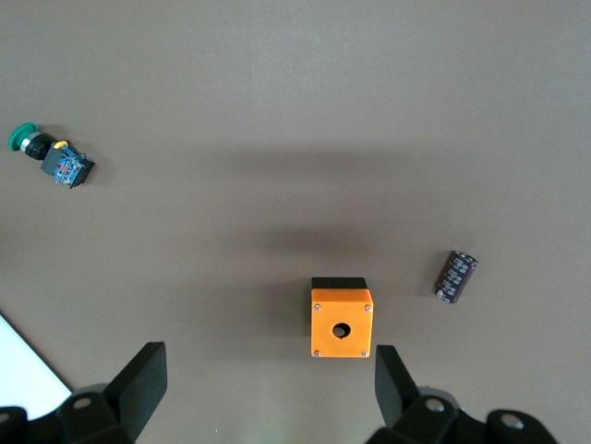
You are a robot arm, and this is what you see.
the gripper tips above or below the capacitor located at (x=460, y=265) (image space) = Below.
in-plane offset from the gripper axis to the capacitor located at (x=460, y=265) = Right: 21.2 cm and down: 2.4 cm.
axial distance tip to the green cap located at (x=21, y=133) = 24.8 cm.
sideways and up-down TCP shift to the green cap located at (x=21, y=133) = Left: 29.3 cm and up: 13.2 cm.
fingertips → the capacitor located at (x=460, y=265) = 34.3 cm.
